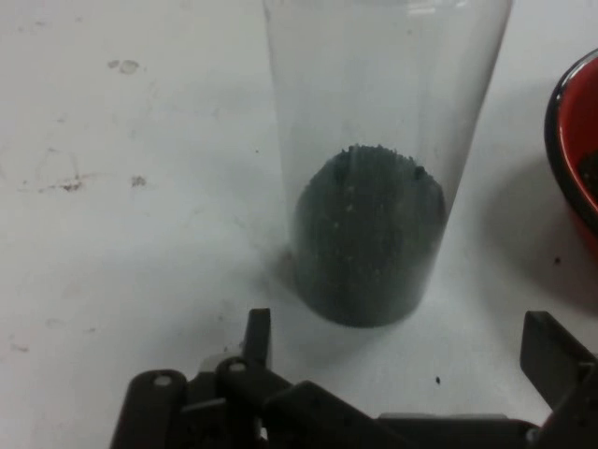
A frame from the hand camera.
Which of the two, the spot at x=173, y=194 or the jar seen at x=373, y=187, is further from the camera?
spot at x=173, y=194
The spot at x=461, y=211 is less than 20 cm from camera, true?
no
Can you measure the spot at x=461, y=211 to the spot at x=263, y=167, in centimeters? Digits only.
10.6
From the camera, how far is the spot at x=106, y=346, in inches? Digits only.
9.9
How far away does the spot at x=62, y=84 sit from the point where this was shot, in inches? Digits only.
13.8
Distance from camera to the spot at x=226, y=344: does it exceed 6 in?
yes
